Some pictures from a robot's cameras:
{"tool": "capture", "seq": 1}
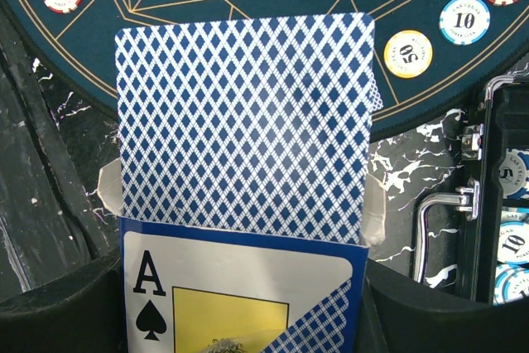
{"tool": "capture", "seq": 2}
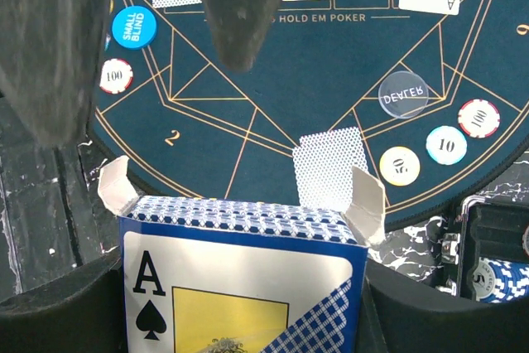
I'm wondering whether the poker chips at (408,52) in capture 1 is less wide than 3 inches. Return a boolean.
true
